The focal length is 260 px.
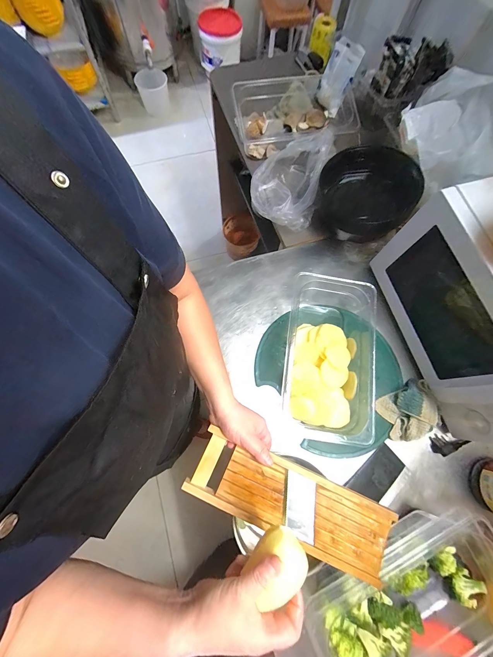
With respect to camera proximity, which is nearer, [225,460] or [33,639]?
[33,639]

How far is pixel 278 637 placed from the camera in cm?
24.9

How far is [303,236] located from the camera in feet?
2.224

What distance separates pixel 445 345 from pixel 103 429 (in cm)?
60.1

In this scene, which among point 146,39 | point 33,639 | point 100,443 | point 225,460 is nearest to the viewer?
point 100,443

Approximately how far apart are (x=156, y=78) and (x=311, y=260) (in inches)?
85.73

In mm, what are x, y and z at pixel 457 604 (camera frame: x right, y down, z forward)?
(371, 485, 449)

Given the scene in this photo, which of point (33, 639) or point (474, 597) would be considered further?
point (474, 597)

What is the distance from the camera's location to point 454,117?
0.576m

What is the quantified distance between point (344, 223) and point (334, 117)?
38.1cm

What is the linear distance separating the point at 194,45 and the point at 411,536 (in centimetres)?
293.2

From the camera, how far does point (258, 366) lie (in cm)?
57.7

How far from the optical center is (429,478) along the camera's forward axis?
537mm

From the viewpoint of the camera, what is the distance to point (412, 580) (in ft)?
1.422

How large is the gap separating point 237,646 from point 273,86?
114.5cm

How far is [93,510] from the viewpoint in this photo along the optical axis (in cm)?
23.1

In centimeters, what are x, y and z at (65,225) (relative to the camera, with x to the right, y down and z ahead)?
(-12.4, -7.0, 17.5)

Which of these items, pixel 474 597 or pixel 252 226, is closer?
pixel 474 597

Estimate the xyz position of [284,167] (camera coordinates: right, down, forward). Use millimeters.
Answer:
(111, -467, 742)

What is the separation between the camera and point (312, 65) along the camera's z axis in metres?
0.848

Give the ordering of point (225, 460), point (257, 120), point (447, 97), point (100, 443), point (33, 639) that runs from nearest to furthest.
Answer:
point (100, 443)
point (33, 639)
point (225, 460)
point (447, 97)
point (257, 120)

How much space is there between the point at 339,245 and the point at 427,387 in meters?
0.397

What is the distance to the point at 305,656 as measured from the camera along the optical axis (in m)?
0.440
